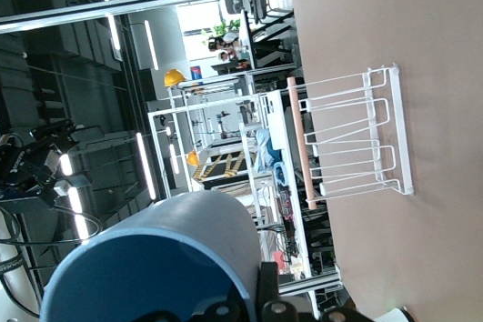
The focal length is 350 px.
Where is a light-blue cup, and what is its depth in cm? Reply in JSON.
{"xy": [175, 257], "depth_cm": 21.1}
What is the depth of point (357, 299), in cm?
125.0
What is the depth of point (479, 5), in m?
0.385
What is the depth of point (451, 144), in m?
0.492
